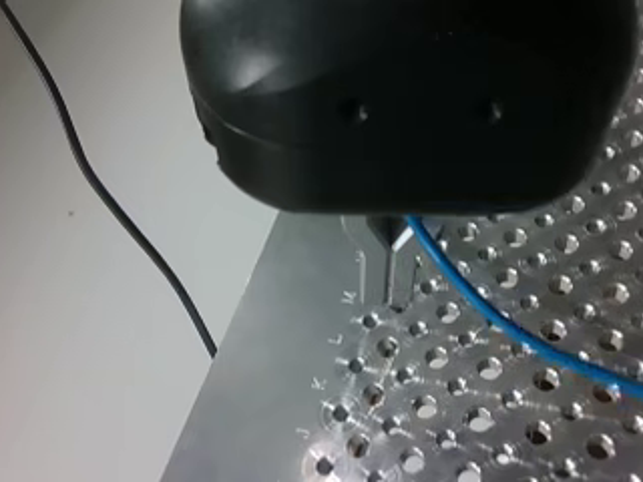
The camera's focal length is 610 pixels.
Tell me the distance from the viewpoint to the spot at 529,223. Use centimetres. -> The spot at 529,223 sits about 25.9 centimetres away.
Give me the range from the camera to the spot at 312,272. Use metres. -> It's 0.274 metres away.
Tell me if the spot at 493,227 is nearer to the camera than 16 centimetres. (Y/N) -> N
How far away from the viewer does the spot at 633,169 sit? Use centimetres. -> About 26.0 centimetres from the camera.
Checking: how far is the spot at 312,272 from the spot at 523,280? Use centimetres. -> About 9.1 centimetres.
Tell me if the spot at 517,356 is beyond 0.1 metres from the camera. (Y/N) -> Y
